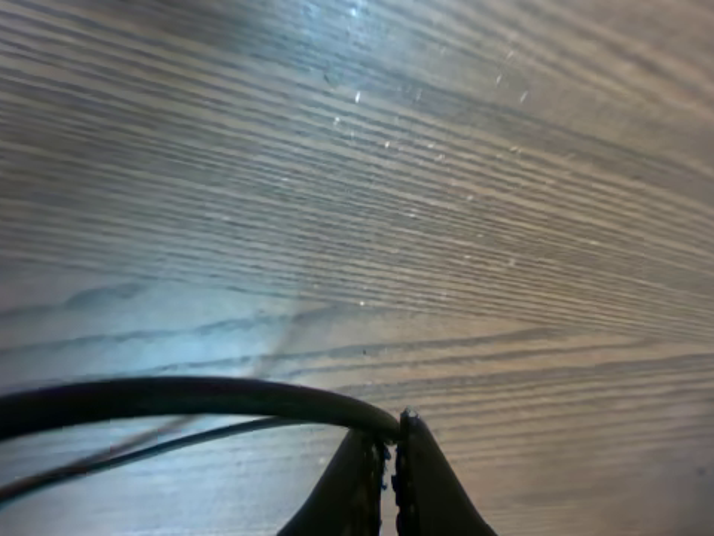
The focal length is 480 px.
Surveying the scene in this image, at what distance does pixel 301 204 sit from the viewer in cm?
17.6

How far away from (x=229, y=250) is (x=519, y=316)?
13.2 centimetres

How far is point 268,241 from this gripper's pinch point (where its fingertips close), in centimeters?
10.2

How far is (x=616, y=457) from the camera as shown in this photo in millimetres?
284

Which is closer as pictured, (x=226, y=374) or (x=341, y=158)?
(x=341, y=158)

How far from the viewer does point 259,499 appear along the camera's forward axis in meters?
0.23

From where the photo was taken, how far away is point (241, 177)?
168 mm

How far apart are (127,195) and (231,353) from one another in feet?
0.23

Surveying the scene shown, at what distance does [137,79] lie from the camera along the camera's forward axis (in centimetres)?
15.0

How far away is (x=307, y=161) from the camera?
6.71 inches

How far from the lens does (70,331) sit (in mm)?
175

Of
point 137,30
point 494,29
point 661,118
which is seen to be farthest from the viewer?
point 661,118

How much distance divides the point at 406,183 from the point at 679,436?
25.9 cm

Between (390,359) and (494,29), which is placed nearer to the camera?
(494,29)

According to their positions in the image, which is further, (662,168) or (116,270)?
(662,168)

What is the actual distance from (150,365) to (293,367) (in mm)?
54

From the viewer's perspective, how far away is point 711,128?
0.20 m

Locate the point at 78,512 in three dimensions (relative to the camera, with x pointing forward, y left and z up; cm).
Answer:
(20.7, 11.4, -10.1)

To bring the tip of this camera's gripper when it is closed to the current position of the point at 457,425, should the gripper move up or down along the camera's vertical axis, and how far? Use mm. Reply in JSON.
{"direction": "down", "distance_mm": 45}

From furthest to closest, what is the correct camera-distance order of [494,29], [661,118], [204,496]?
[204,496] > [661,118] > [494,29]

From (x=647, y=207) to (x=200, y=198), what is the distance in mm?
193

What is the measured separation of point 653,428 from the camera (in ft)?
0.92

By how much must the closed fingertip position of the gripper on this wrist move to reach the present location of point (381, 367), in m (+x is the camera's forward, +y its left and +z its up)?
(0.119, -0.004, -0.010)

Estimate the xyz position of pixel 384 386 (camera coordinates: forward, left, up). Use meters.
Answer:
(0.218, -0.013, -0.054)

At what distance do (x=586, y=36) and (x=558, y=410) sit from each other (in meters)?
0.18

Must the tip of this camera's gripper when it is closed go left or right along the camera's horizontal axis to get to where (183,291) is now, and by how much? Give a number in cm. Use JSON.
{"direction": "left", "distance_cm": 6.9}

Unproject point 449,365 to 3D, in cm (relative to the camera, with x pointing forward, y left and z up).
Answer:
(22.2, -4.4, -4.5)
